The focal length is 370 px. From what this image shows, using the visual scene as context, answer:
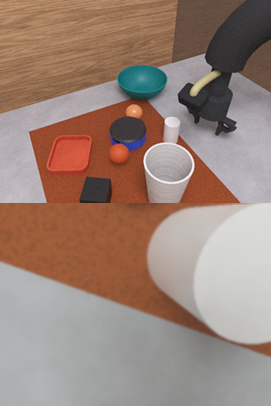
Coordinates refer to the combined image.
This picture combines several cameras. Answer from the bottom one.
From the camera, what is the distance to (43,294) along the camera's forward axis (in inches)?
5.82

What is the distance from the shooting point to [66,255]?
0.146m

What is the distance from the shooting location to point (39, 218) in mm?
141

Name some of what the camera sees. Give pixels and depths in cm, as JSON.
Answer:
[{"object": "cylinder", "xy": [245, 266], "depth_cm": 9.7}]

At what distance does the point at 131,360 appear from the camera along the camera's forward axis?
160 mm

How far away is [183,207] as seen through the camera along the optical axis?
0.150 metres

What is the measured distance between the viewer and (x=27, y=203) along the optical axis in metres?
0.139

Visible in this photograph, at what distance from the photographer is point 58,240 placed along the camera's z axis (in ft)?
0.472

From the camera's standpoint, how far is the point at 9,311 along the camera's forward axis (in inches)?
5.78
